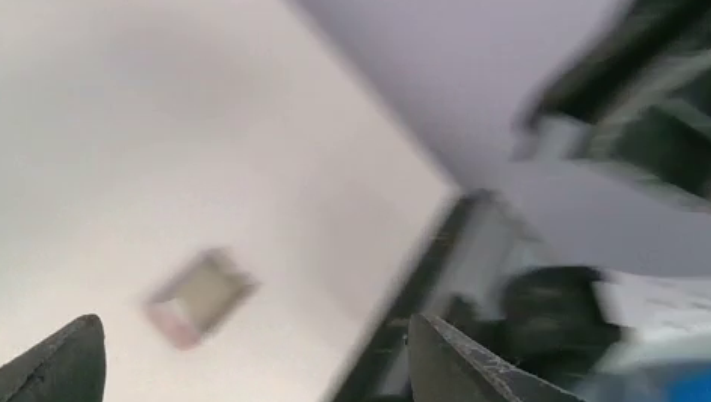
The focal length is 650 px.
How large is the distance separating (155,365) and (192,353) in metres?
0.03

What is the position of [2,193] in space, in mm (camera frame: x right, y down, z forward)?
(-214, -5, 370)

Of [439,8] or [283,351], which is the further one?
[439,8]

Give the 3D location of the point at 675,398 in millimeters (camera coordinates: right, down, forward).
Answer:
(370, 233, 798)

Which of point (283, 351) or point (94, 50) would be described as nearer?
point (283, 351)

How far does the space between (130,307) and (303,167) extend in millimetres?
245

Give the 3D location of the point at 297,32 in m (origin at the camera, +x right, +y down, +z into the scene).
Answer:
(-0.066, -0.182, 0.719)

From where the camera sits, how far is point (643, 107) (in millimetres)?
197

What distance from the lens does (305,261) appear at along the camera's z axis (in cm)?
52.5

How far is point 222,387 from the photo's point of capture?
0.41 meters

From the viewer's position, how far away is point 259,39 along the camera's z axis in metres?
0.66

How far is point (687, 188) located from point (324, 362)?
30.8 centimetres

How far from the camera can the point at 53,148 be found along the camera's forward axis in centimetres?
41.5

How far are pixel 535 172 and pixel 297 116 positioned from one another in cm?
31.0

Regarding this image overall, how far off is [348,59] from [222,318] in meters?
0.45

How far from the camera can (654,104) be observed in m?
0.20

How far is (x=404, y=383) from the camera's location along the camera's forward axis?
1.702 ft

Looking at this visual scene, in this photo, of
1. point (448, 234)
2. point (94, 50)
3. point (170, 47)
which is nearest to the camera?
point (94, 50)

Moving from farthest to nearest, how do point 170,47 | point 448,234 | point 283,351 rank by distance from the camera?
point 448,234, point 170,47, point 283,351

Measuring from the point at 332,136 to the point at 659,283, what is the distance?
0.32 m

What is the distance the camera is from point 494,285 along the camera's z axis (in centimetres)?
69.9

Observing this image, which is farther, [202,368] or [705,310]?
[705,310]

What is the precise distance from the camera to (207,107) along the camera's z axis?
547 mm
